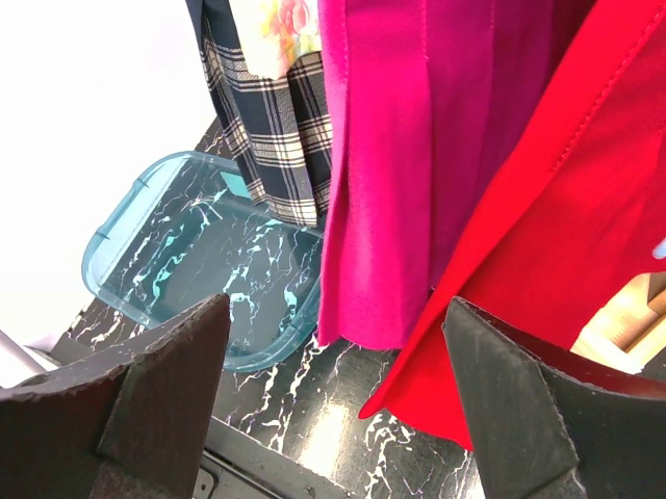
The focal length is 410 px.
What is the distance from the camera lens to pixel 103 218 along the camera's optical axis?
2.253 feet

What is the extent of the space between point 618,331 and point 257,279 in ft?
1.455

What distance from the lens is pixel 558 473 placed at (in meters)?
0.072

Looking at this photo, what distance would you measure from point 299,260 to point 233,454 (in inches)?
10.20

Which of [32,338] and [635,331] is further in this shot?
[32,338]

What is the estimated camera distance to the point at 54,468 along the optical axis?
62 millimetres

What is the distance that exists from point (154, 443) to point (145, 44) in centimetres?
75.6

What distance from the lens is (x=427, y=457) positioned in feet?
1.399

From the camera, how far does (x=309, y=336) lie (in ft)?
1.709

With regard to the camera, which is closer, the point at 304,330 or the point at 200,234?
the point at 304,330

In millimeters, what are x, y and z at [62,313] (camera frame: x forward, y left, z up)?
(663, 451, -98)

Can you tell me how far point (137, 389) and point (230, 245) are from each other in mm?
552

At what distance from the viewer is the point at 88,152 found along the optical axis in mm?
640

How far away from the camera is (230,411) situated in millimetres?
504

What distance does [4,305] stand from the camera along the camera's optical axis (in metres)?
0.591

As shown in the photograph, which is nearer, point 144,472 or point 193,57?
point 144,472

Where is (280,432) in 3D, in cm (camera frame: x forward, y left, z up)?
(47.7, 6.7, -21.1)
